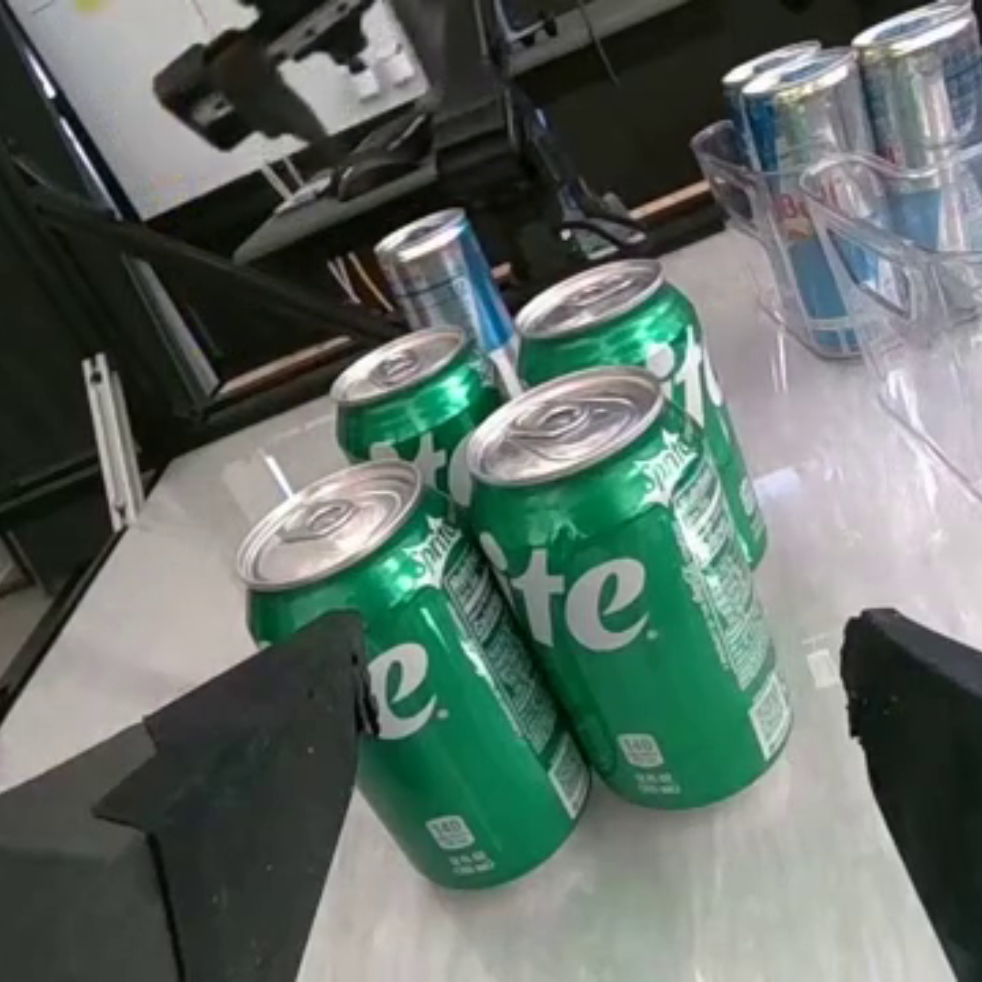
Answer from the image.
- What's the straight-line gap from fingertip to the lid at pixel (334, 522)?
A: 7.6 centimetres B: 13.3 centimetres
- B
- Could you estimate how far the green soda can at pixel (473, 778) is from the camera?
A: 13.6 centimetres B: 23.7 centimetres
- B
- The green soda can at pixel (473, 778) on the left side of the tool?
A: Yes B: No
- A
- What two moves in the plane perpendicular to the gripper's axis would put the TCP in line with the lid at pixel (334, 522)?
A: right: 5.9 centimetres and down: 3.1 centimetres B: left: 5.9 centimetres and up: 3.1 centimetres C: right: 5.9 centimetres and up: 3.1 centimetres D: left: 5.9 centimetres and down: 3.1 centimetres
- D
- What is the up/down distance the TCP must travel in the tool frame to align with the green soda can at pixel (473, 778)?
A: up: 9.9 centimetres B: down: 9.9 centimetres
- B
